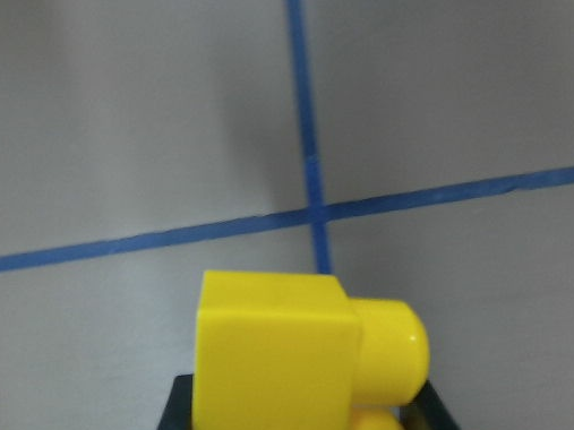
1. Which one is more in the foreground, the yellow block @ (296, 378) or the point at (95, 121)?
the yellow block @ (296, 378)
2. Taking depth into account, what's the distance between the yellow block @ (296, 378) and the point at (95, 121)?
around 9.7 inches
3. what is distance between the point at (174, 308) and the point at (464, 315)
around 7.2 inches
4. Please tell me the depth of the point at (339, 267) as seen from the camera.
around 13.0 inches
5. What is the distance between the point at (383, 149) and the point at (339, 267), measured point to point?
around 3.0 inches
6. What is the depth value of the point at (495, 420)?
around 13.5 inches
7. How much distance separates the camera from the point at (347, 65)?
around 12.3 inches
